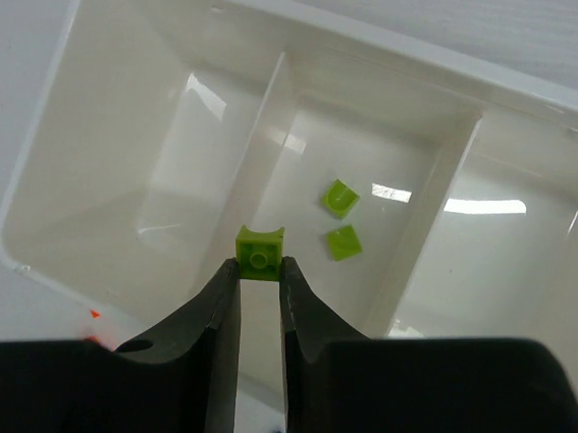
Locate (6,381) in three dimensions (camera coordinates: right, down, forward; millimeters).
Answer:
(-23, 13, 31)

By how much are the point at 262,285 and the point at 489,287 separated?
0.422 feet

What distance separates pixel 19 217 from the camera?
0.575 ft

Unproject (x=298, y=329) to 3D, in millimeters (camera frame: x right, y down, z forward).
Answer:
(2, 23, 82)

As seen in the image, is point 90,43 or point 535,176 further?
point 535,176

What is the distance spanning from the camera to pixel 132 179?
237 mm

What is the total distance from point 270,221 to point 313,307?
0.484 feet

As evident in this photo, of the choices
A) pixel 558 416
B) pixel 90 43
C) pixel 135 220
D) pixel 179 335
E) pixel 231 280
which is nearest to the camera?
pixel 558 416

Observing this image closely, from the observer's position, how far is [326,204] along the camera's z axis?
0.764 ft

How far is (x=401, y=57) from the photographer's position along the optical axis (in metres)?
0.145

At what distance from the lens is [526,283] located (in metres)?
0.221

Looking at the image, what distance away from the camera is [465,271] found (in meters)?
0.225

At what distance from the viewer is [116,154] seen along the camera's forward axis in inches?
8.39

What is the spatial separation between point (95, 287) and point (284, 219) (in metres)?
0.109

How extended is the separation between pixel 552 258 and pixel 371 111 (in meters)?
0.125

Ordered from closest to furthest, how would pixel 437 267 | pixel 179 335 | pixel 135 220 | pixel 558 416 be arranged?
pixel 558 416 → pixel 179 335 → pixel 437 267 → pixel 135 220

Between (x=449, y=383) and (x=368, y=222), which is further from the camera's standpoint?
(x=368, y=222)

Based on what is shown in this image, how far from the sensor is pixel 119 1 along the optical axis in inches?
6.58

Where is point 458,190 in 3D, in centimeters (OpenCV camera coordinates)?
(9.4, -1.5, 22.5)

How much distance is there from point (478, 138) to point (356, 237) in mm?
80

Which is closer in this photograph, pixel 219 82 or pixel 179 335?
pixel 179 335

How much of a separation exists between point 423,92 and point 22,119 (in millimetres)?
268

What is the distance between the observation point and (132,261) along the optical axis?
0.260 meters
